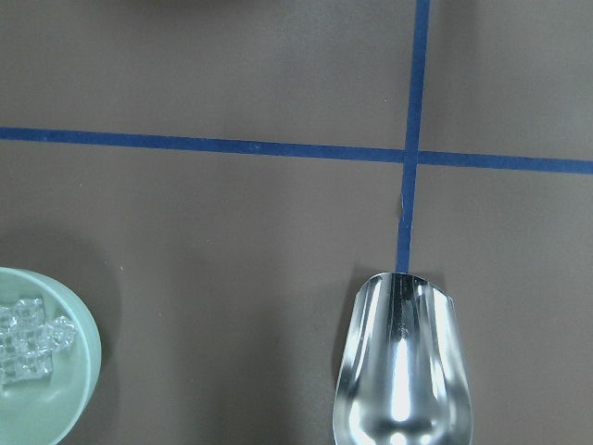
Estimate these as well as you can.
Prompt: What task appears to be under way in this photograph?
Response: Possibly scooping clear, ice-like pieces.

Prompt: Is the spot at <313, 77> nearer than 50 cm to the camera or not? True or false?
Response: True

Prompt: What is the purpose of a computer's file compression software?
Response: It reduces the size of files so that they occupy less storage space and can be transferred more quickly.

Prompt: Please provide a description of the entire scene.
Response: A shiny metal scoop-like implement extends into view from the bottom edge, over a grey surface marked with crossing blue lines. At the lower left, a pale green bowl, partly out of frame, holds a cluster of clear, ice-like pieces. A dark shape is partly visible along the top edge.

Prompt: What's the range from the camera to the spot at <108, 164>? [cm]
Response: 33.9

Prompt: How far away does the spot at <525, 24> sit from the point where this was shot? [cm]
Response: 32.2

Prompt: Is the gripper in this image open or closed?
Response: The state of the gripper cannot be determined, as no fingers or jaws are clearly visible.

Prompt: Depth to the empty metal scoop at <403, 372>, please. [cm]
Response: 30.8

